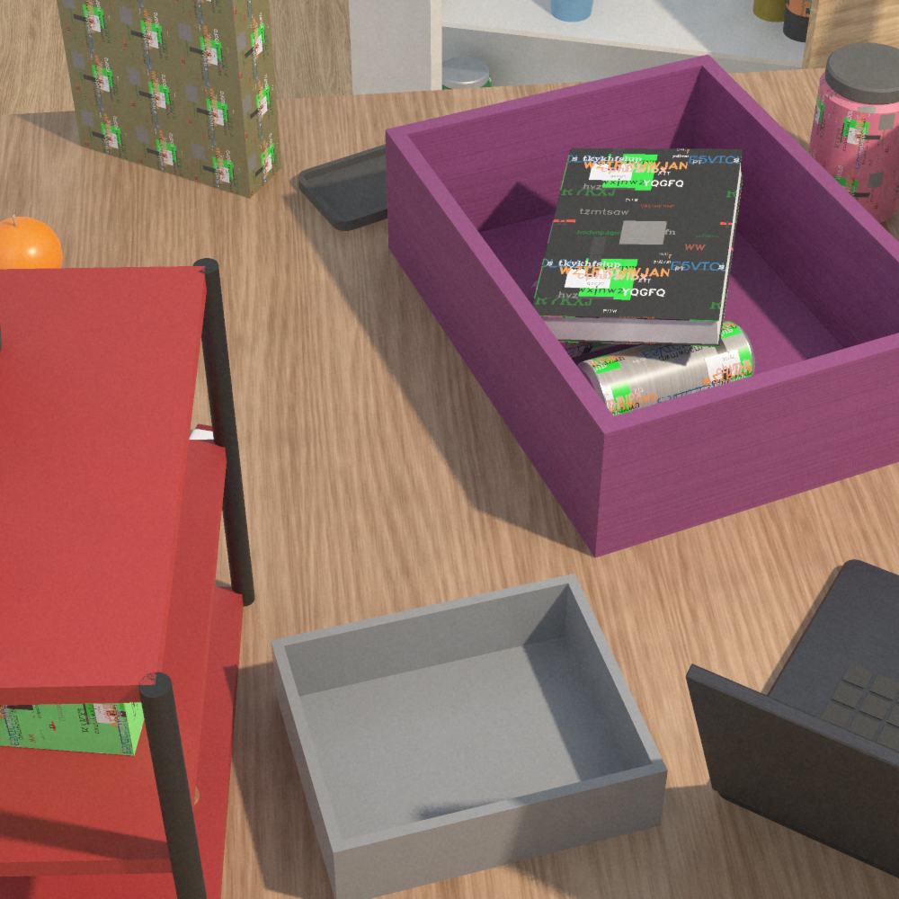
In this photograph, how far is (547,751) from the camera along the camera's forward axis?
1.164 meters

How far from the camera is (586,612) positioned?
118.0 centimetres

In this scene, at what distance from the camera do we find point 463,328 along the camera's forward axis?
1.430m

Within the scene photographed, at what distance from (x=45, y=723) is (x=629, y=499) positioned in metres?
0.469

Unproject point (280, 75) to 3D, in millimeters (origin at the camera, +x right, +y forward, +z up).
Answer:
(-275, 2960, 610)

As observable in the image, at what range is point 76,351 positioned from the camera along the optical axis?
1.010m

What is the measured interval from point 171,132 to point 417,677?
0.632 metres

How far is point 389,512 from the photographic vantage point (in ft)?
4.351

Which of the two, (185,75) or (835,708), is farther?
(185,75)

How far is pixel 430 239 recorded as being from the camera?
144.8 cm

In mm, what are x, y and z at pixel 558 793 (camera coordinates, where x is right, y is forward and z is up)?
(65, 1075, -204)

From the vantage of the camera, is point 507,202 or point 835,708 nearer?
point 835,708

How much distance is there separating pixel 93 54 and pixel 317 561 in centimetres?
56.9

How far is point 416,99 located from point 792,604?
704mm

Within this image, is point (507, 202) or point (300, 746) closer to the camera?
point (300, 746)

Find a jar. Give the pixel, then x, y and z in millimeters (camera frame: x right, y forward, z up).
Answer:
(860,125), at (342, 1506, 269)

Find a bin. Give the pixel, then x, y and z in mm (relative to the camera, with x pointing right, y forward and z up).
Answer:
(464, 737), at (10, 1172, -186)

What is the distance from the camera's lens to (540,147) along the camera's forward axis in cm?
154.0

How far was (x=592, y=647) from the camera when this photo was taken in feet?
3.840
